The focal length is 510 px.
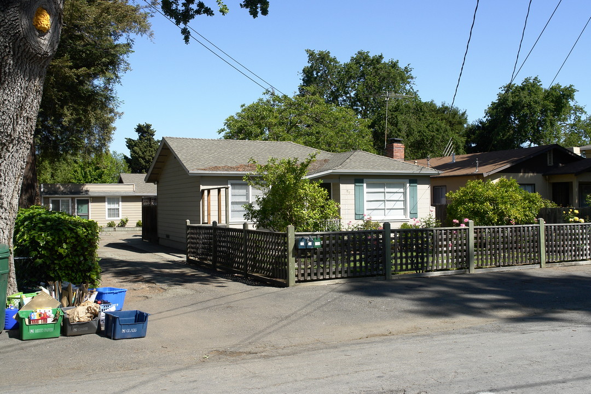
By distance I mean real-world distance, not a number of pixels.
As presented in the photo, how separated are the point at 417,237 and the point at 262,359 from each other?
695cm

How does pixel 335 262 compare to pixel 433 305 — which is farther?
pixel 335 262

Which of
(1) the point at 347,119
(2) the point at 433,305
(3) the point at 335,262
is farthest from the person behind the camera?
(1) the point at 347,119

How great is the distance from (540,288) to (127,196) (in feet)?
105

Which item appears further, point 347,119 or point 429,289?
point 347,119

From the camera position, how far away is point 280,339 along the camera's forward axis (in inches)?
298

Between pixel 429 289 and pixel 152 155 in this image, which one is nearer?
pixel 429 289

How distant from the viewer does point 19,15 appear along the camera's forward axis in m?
7.81

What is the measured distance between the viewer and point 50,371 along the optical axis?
6.03 metres

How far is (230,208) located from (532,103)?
4084cm

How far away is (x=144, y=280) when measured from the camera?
12516 millimetres

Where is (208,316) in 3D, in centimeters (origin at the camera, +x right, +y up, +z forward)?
(-153, -209, 888)

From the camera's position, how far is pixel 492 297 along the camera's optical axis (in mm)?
10273

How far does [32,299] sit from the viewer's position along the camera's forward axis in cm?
769

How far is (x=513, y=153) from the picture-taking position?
29969mm

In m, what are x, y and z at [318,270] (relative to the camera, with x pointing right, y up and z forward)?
(0.51, -1.66, 11.43)

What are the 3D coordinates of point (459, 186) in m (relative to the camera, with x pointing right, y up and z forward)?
(9.21, 0.60, 28.39)

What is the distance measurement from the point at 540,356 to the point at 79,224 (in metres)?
7.93

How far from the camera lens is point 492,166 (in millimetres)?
27719

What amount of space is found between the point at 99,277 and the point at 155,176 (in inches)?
565

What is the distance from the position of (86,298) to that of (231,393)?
446 cm

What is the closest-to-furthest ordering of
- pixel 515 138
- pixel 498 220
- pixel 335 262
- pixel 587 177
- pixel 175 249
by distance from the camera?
pixel 335 262, pixel 498 220, pixel 175 249, pixel 587 177, pixel 515 138

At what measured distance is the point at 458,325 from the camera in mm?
8359
